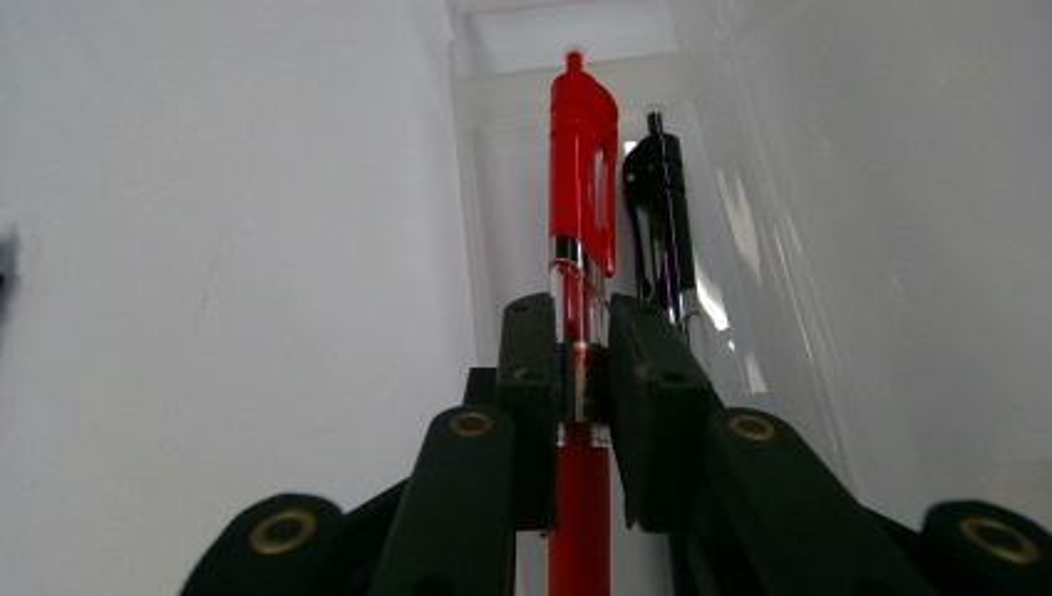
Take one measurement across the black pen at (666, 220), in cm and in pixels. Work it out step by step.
Real span ≈ 1.4 cm
Edges: (632, 224), (688, 218)
Span in the image = √((688 − 632)² + (224 − 218)²) = 56 px
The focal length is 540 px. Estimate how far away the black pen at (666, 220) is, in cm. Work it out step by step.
Depth = focal length × real span ÷ span in the image = 540 × 1.4 ÷ 56 = 13.5 cm
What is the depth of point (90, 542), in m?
0.126
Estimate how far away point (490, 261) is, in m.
0.144
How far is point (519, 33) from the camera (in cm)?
16.6
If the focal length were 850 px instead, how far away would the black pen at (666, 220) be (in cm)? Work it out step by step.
Depth = focal length × real span ÷ span in the image = 850 × 1.4 ÷ 56 = 21.2 cm
